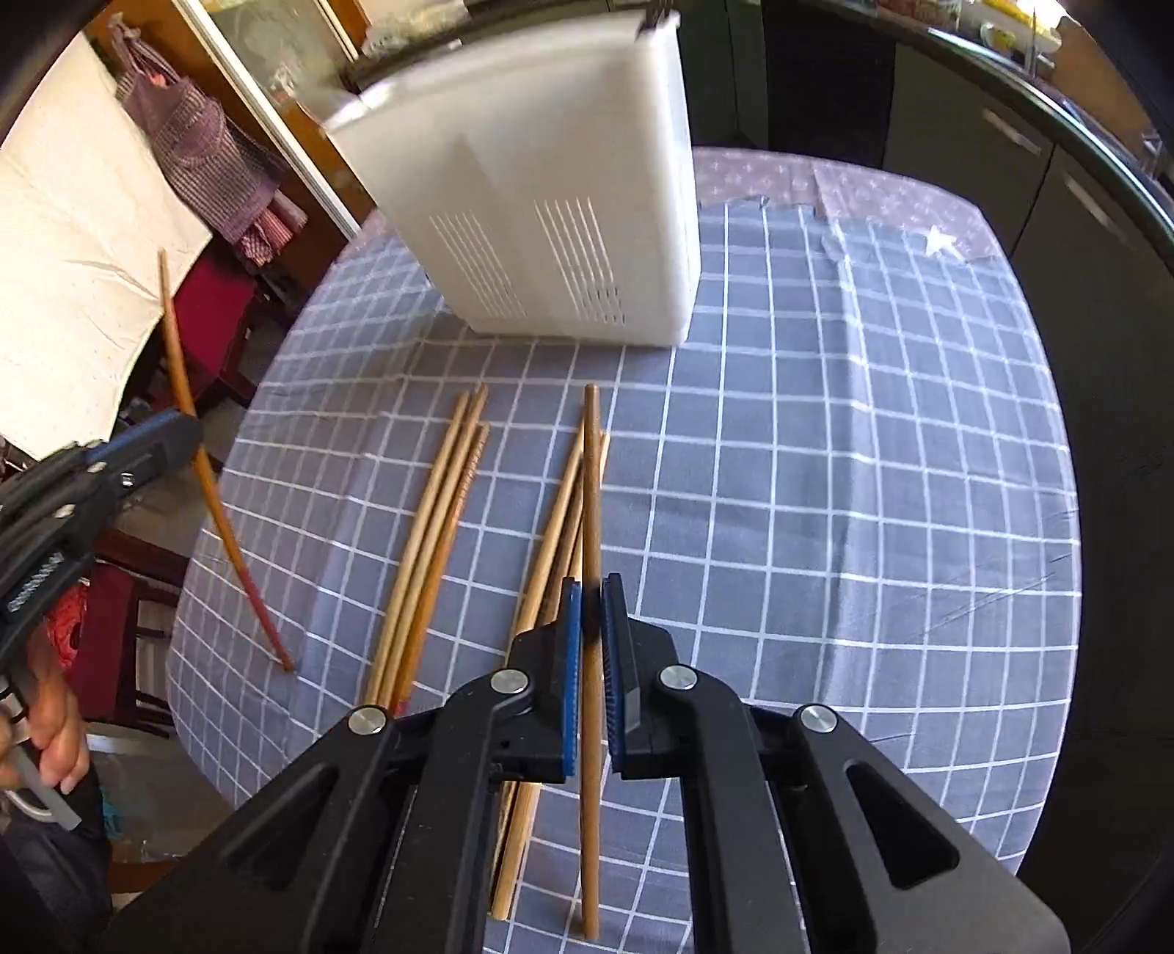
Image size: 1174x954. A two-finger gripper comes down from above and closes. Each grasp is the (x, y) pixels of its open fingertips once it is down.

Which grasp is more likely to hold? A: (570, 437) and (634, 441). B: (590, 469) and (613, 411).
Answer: A

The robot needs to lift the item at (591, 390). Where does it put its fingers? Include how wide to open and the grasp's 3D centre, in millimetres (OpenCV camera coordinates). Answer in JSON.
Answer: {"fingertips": [[541, 440], [662, 431]], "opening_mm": 57, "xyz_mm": [8, -22, 205]}

